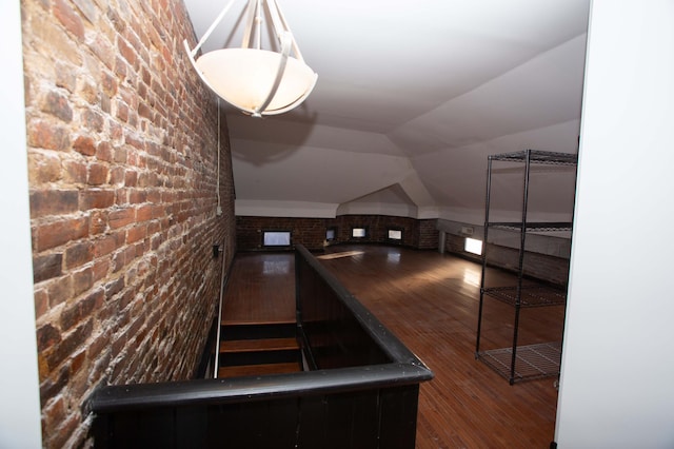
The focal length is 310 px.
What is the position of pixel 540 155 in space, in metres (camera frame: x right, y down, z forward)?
(1.64, -0.55, 2.48)

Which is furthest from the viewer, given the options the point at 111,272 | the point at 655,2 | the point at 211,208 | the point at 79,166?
the point at 211,208

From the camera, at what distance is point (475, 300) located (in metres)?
4.60

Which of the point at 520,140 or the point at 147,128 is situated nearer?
the point at 147,128

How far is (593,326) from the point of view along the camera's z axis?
1446 millimetres

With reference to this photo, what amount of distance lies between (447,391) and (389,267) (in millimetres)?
4213

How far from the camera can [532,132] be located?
350 centimetres

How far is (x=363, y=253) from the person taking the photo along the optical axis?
26.1 feet

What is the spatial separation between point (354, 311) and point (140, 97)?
139 centimetres

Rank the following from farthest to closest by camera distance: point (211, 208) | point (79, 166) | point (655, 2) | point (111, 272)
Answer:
point (211, 208)
point (655, 2)
point (111, 272)
point (79, 166)

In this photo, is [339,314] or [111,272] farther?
[339,314]

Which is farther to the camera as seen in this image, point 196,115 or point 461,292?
point 461,292

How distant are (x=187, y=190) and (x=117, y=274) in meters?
1.14

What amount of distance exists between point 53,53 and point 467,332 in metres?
3.89

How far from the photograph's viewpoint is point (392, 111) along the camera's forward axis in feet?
13.3

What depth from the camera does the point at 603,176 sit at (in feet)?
4.55

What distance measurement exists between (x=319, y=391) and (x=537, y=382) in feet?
8.15

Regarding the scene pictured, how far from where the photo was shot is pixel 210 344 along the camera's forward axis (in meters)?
3.08

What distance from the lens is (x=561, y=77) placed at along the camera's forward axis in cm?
258

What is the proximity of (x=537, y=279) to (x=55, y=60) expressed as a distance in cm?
682

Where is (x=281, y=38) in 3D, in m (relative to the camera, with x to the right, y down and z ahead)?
(-0.16, -0.54, 0.89)

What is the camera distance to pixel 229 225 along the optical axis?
18.0 ft

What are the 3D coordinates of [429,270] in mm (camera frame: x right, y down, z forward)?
(1934, 961, 6477)
